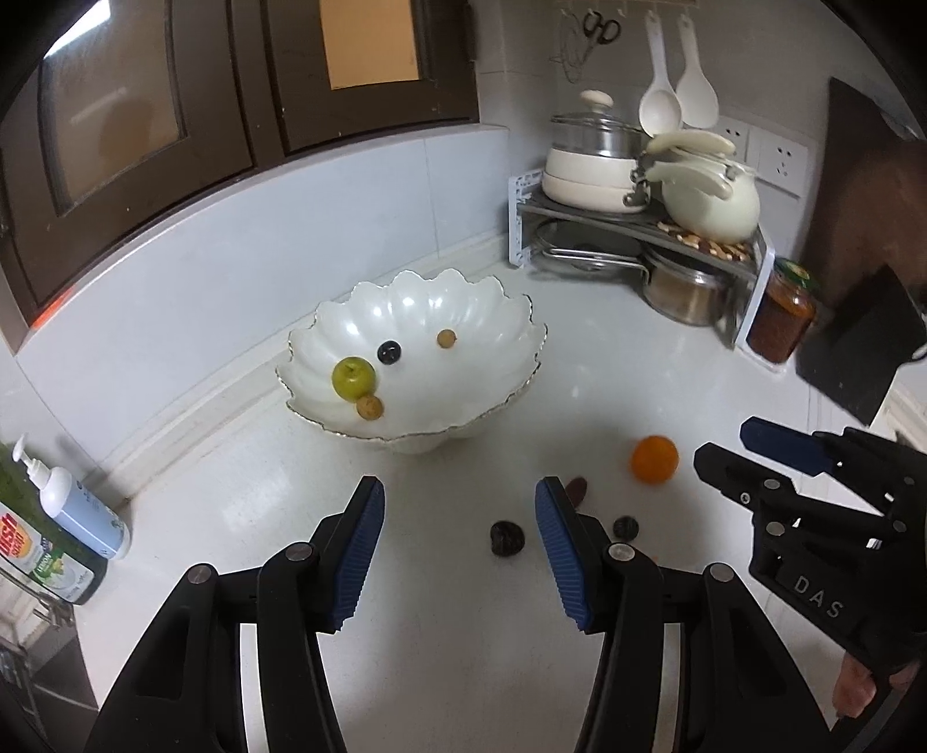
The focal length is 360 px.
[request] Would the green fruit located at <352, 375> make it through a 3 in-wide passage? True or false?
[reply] True.
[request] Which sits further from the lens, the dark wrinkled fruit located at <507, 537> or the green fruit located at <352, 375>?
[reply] green fruit
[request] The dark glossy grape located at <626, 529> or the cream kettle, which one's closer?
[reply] dark glossy grape
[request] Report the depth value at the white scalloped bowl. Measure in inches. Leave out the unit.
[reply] 15.2
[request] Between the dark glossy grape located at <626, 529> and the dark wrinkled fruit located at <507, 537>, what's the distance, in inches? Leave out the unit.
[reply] 3.9
